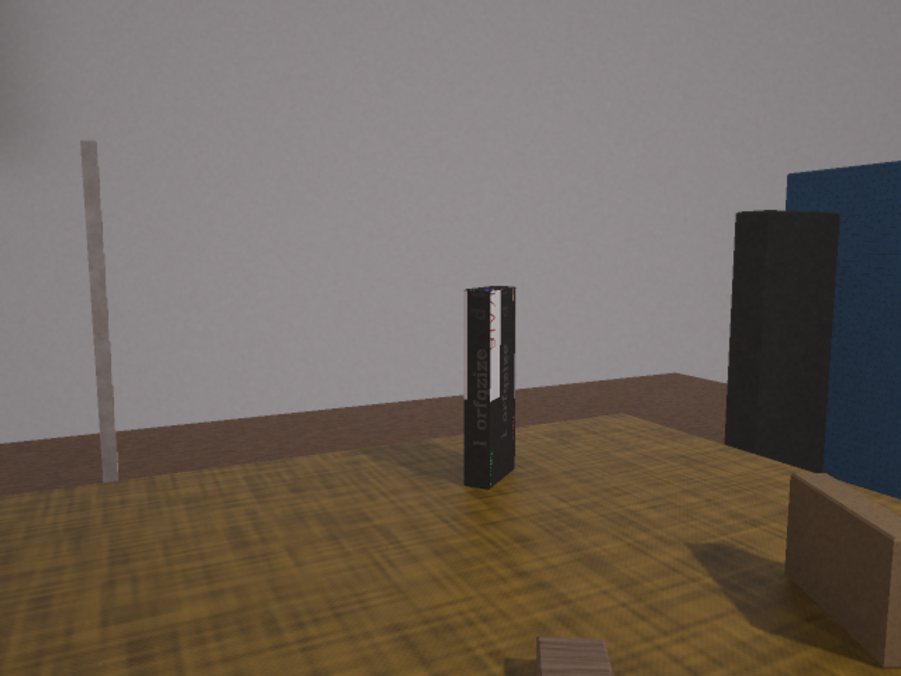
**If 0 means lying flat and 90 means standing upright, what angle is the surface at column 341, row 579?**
Approx. 0 deg.

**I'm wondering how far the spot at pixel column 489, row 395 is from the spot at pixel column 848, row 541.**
Approx. 0.174 metres.

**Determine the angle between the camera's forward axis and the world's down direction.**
Approx. 83 deg.

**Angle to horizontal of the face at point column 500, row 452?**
Approx. 90 deg.

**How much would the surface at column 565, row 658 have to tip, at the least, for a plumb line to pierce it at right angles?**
Approx. 0 deg.

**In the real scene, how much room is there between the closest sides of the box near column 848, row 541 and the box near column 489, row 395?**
Approx. 0.144 metres.

